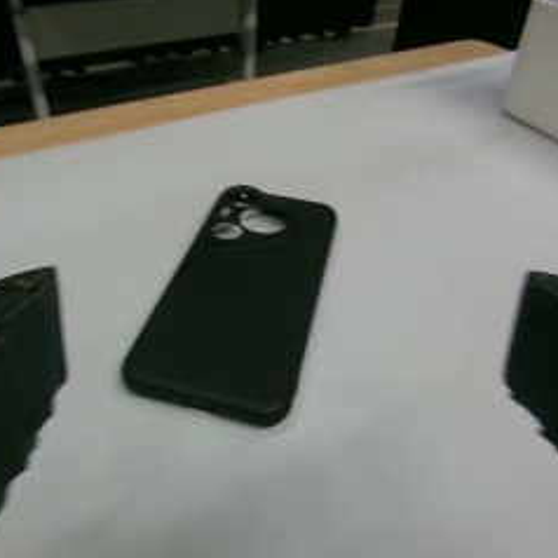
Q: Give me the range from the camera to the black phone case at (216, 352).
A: around 23.2 cm
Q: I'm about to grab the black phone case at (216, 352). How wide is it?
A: around 7.5 cm
